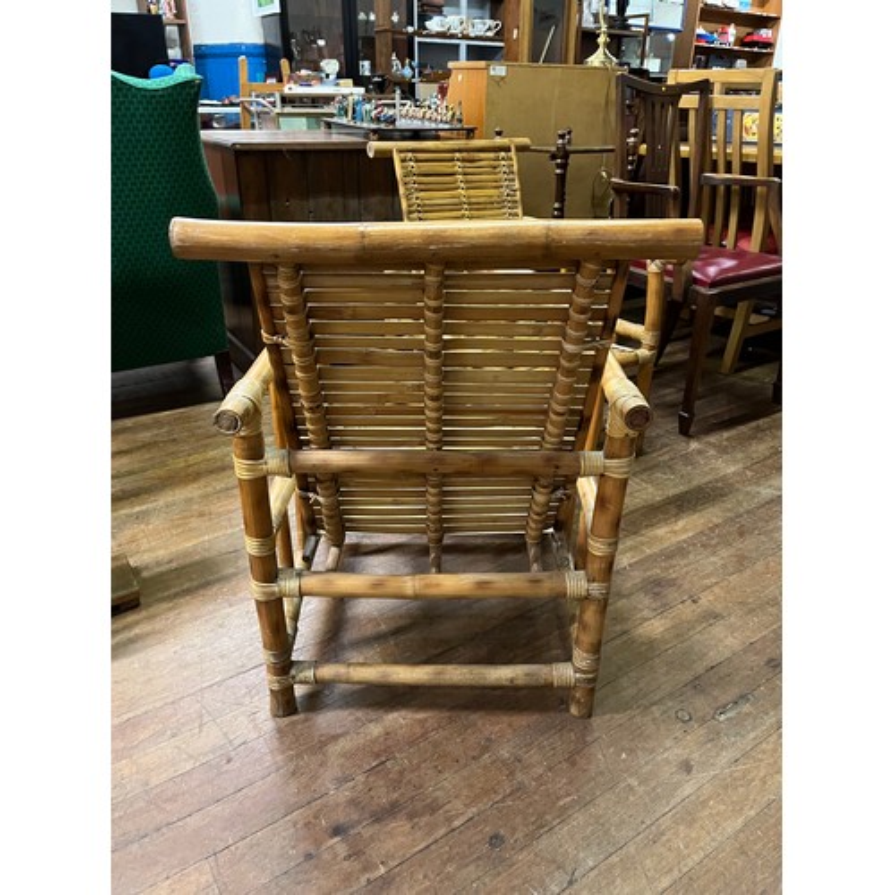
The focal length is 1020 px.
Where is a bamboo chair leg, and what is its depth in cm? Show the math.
Location: (598, 566)
Edge pixels: (577, 716), (630, 387)
Span in the image = sqrt((630 - 577)^2 + (716 - 387)^2) = 333 px
True span: about 53.3 cm
Depth = focal length * true span / span in the image = 1020 * 53.3 / 333 = 163.3 cm
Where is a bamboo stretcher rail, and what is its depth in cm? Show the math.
Location: (450, 462)
Edge pixels: (289, 462), (611, 466)
Span in the image = sqrt((611 - 289)^2 + (466 - 462)^2) = 322 px
True span: about 51.7 cm
Depth = focal length * true span / span in the image = 1020 * 51.7 / 322 = 163.8 cm
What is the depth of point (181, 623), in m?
1.92
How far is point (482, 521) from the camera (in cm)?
188.3
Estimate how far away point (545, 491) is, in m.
1.80
